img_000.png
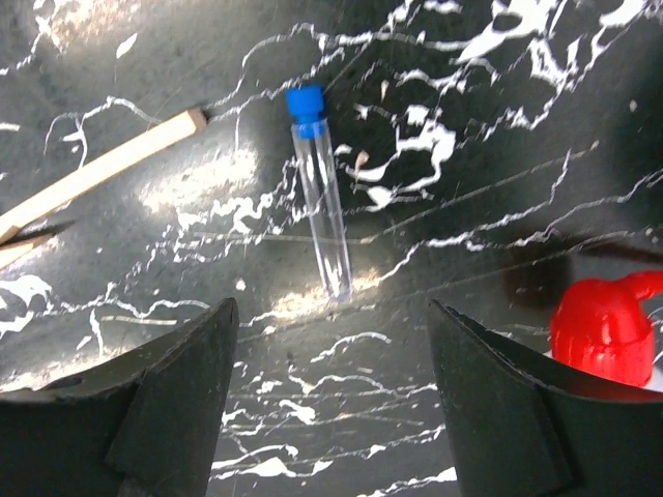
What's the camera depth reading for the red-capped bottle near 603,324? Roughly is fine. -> 14 centimetres or so.
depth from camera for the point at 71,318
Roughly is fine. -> Maybe 19 centimetres.
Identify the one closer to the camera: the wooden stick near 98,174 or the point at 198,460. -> The point at 198,460 is the nearer one.
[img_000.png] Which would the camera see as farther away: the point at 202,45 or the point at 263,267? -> The point at 263,267 is farther.
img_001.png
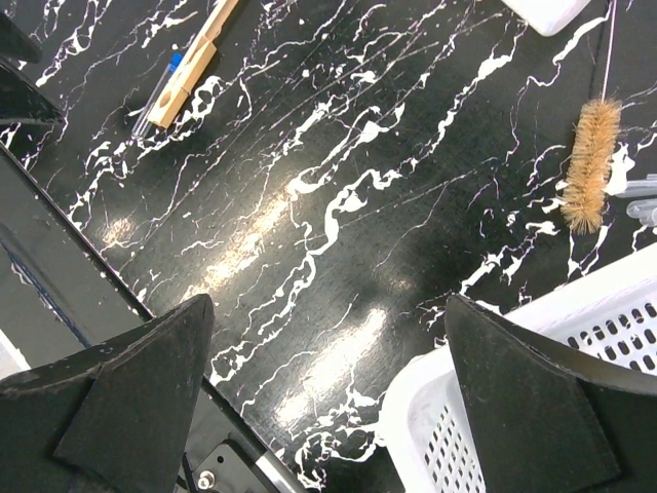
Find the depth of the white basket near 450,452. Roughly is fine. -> Looks like 26 centimetres.
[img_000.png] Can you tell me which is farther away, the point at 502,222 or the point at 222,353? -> The point at 502,222, by depth.
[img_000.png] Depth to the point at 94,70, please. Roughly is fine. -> It's about 15 centimetres away.
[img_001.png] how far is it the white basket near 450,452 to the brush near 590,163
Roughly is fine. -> approx 22 centimetres
